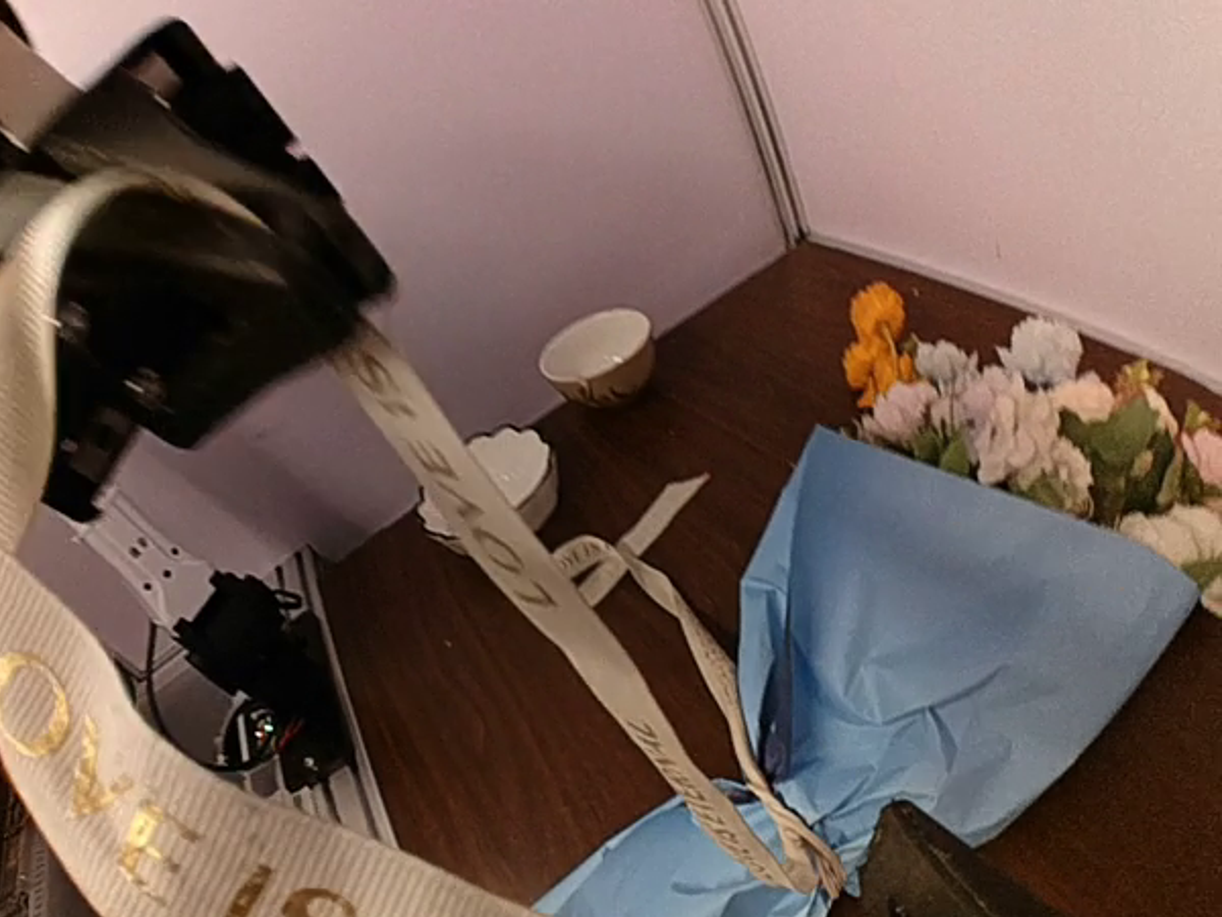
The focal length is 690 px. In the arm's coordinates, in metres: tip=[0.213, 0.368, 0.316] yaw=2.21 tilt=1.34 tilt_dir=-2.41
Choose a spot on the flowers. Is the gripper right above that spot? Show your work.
Flowers: pixel (1019, 408)
Spot straight below the gripper: below the image
Gap right in the image: about 0.180 m
Gap up in the image: about 0.214 m
Image right, in the arm's axes = (cos(yaw), sin(yaw)) = (cos(2.21), sin(2.21)) = (-0.597, 0.803)
Image up, in the arm's axes = (-sin(yaw), cos(yaw)) = (-0.803, -0.597)
Move = gap right * image right + gap up * image up = 0.180 * (-0.597, 0.803) + 0.214 * (-0.803, -0.597) = (-0.279, 0.017) m
Target = tip + move = (0.213, 0.368) + (-0.279, 0.017) = (-0.066, 0.385) m
Length of the move = sqrt((-0.279)^2 + 0.017^2) = 0.280 m
Lined up (within 0.02 m)? 0.280 >= 0.02, so no
